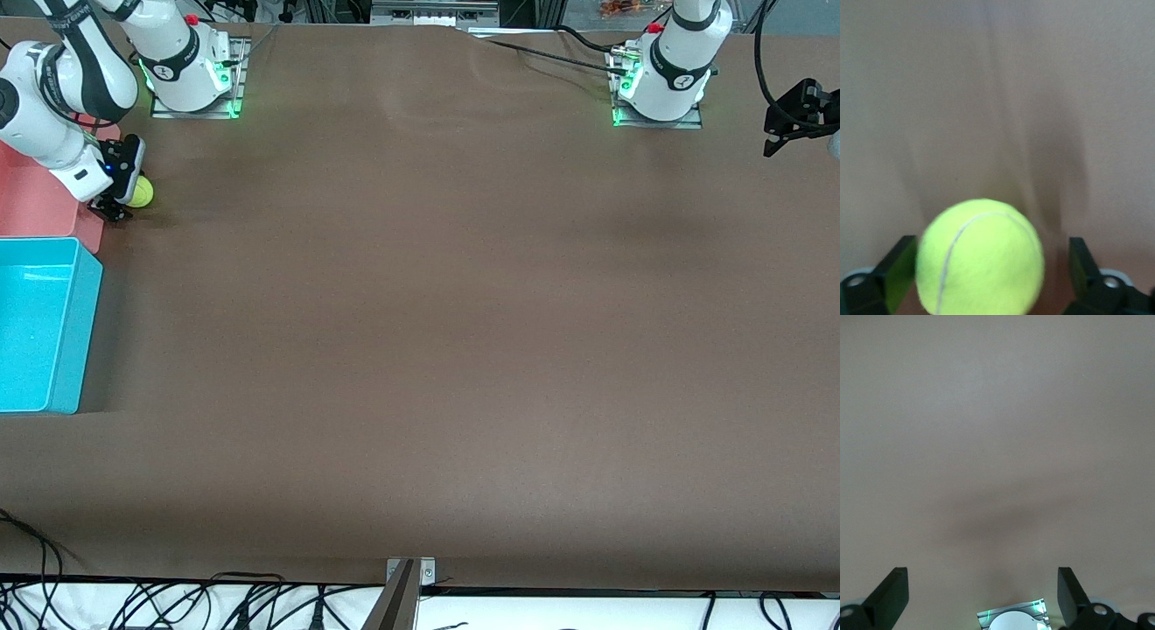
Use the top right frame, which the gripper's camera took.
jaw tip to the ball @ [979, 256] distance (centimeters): 3.9
